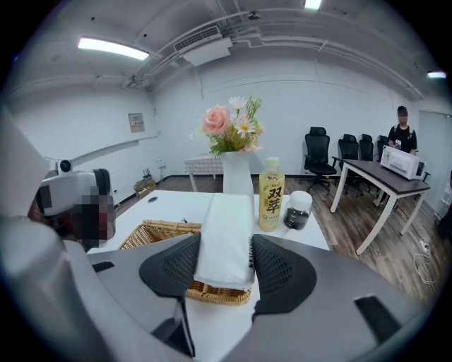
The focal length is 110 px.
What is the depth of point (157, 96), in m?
2.294
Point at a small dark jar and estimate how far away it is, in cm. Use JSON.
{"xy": [297, 210], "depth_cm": 24.6}
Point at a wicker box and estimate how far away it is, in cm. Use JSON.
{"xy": [152, 232], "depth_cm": 24.8}
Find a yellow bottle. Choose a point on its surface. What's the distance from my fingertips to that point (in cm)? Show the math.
Where the fingertips would meet: pixel (219, 231), depth ≈ 10.7 cm
Yellow bottle: pixel (270, 195), depth ≈ 22.7 cm
Ahead = object depth - fingertip depth = 22.7 - 10.7 = 12.0 cm
Right of the fingertips ≈ 10.5 cm
Down from the fingertips ≈ -2.3 cm
Straight-line distance = sqrt(ahead^2 + right^2 + down^2) = sqrt(12.0^2 + 10.5^2 + (-2.3)^2) = 16.1 cm
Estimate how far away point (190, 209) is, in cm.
42.9
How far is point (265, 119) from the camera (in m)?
1.920
